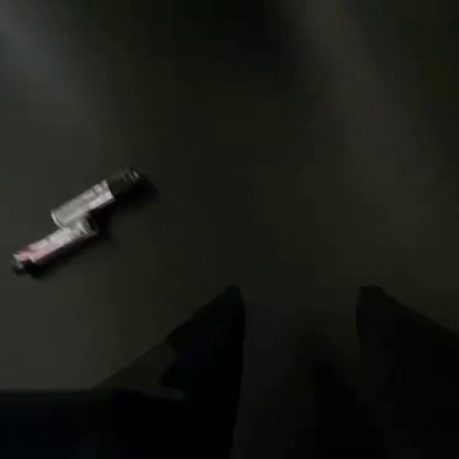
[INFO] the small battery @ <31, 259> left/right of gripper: Left.
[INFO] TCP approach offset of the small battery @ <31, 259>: 6.9 cm.
